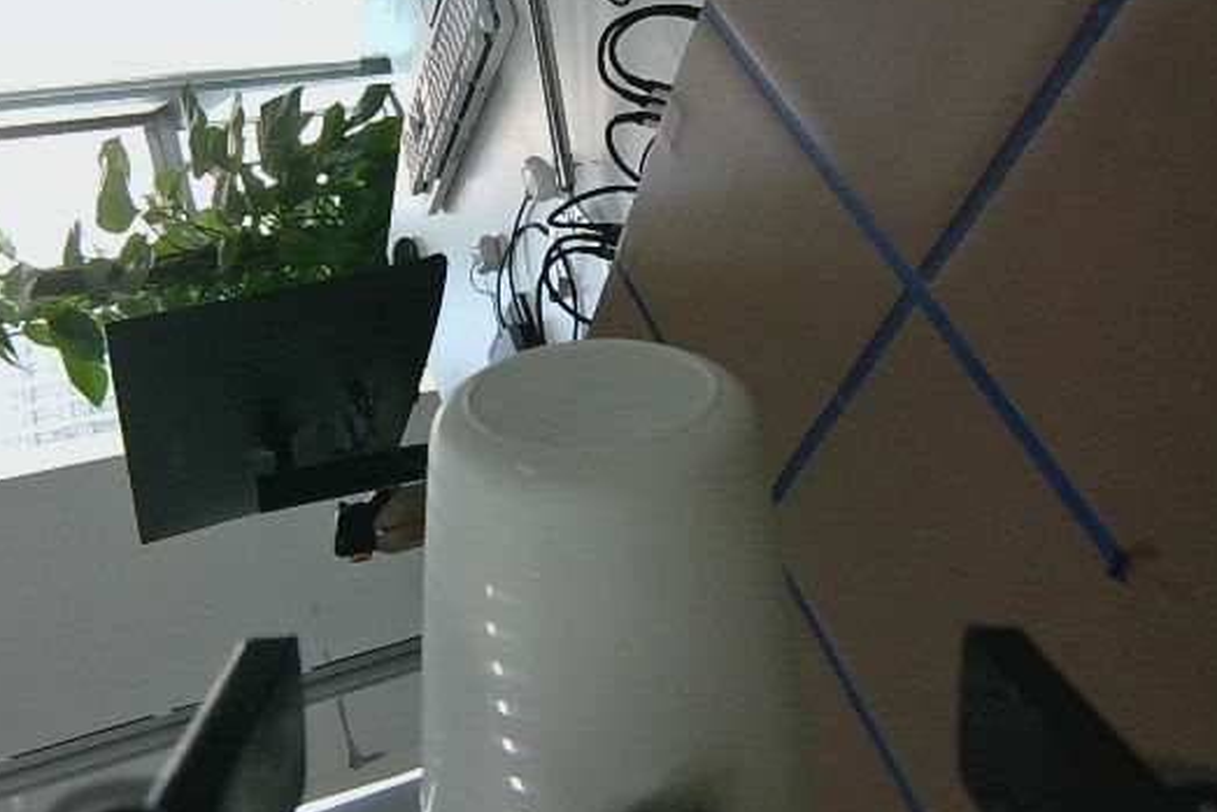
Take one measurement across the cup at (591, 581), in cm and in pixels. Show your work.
True size ~ 7.0 cm
Endpoints: (424, 581), (780, 581)
Size in the image = 780 - 424 = 356 px
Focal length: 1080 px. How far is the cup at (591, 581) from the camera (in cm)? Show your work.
Distance = focal length * true size / size in the image = 1080 * 7.0 / 356 = 21.2 cm
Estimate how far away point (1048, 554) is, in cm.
48.9
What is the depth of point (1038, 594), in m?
0.497
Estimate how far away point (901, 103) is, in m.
0.529
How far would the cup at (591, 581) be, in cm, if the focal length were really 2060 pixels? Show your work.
Distance = focal length * true size / size in the image = 2060 * 7.0 / 356 = 40.5 cm
